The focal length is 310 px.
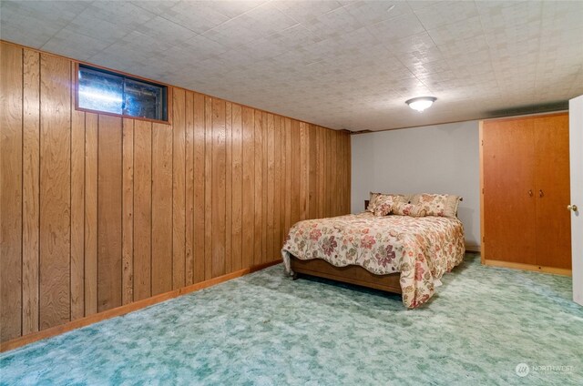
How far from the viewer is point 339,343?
2170 mm

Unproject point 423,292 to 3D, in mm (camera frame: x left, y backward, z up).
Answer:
(-1182, -2756, -896)

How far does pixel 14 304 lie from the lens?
217 cm

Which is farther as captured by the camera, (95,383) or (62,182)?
(62,182)

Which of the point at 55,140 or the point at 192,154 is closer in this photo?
the point at 55,140

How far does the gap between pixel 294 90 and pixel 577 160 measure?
2.72 m

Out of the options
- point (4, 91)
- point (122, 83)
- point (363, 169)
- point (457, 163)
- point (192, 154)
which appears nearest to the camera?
point (4, 91)

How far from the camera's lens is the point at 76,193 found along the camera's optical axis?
8.10ft

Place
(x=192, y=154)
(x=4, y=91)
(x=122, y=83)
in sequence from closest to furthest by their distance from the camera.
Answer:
(x=4, y=91)
(x=122, y=83)
(x=192, y=154)

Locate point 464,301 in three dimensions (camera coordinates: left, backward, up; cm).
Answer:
(-164, -291, -103)

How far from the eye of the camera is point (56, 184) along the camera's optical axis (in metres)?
2.37

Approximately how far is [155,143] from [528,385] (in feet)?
10.9

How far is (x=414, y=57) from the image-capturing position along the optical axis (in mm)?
2480

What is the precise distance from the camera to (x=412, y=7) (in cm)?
178

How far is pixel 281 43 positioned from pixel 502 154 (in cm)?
350

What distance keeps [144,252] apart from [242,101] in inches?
80.0

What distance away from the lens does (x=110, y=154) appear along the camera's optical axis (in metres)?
2.67

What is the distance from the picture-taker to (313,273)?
3.51m

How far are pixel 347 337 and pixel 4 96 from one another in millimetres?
2968

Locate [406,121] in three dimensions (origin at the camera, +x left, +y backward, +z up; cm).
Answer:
(-186, -495, 115)

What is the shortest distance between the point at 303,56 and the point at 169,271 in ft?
7.88

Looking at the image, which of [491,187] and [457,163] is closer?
[491,187]

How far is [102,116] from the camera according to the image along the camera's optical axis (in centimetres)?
262
